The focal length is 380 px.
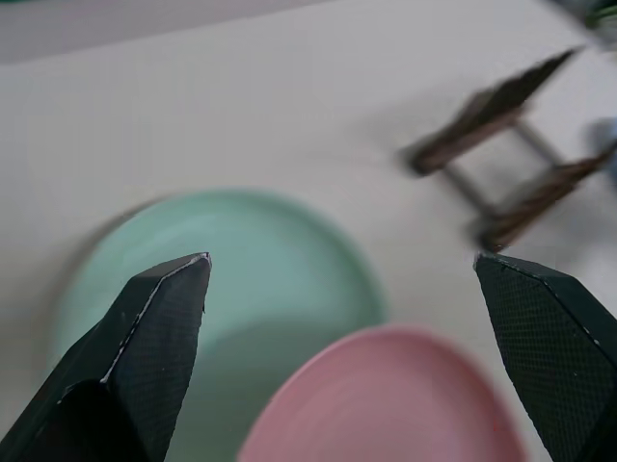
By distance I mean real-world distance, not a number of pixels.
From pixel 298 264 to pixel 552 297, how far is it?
0.682ft

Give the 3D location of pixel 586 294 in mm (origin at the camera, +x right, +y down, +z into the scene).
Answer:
(53, 11, 72)

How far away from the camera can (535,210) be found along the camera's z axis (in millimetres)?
360

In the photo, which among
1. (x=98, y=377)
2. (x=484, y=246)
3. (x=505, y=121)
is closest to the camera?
(x=98, y=377)

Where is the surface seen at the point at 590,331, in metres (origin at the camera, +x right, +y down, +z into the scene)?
(0.047, 0.016, 0.063)

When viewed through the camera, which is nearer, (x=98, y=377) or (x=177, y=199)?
(x=98, y=377)

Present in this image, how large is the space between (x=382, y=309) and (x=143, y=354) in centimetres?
22.0

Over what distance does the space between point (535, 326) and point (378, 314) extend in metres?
0.19

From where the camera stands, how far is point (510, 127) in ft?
1.46

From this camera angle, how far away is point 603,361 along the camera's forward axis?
6.1 centimetres

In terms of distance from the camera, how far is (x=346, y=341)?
19.1 centimetres

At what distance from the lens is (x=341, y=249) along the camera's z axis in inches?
10.99

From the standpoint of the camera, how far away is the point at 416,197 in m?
0.35

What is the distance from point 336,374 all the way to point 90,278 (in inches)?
5.68

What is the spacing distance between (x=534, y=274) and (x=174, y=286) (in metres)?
0.07

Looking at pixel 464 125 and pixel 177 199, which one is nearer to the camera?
pixel 177 199

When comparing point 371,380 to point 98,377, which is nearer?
point 98,377

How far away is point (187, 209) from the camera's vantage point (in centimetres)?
25.2

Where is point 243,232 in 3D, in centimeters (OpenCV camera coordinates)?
(-4.6, -0.2, 26.8)

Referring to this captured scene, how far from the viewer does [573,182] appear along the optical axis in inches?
15.83

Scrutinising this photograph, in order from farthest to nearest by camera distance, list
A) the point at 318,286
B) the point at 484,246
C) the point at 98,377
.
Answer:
1. the point at 484,246
2. the point at 318,286
3. the point at 98,377

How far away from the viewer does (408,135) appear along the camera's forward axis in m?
0.39
